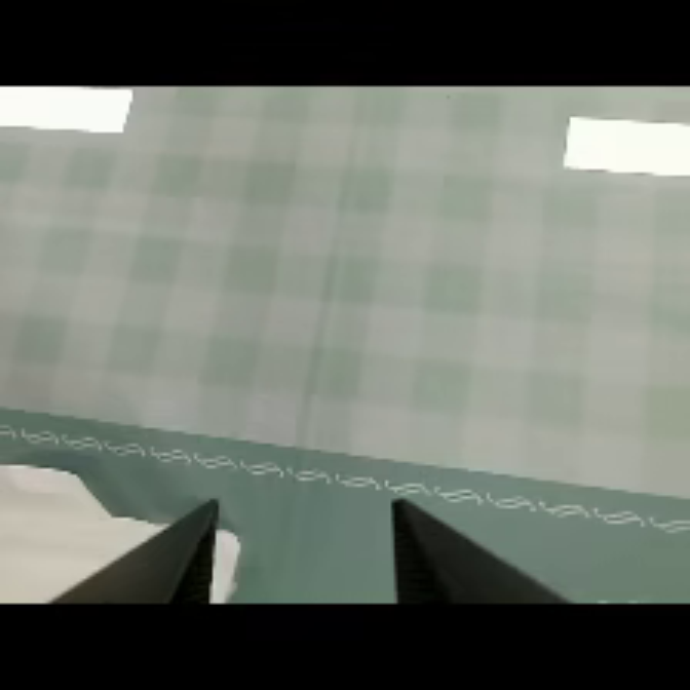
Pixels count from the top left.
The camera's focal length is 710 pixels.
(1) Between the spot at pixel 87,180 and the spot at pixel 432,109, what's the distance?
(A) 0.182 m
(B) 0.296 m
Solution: B
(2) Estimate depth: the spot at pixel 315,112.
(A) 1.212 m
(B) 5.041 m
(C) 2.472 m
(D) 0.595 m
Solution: D
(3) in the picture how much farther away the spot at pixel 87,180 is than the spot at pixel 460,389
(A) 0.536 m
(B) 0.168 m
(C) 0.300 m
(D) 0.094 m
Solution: D
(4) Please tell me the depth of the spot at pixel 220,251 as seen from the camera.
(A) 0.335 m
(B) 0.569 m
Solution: B
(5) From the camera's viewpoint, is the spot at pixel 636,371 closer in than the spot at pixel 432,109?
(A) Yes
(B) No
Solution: A
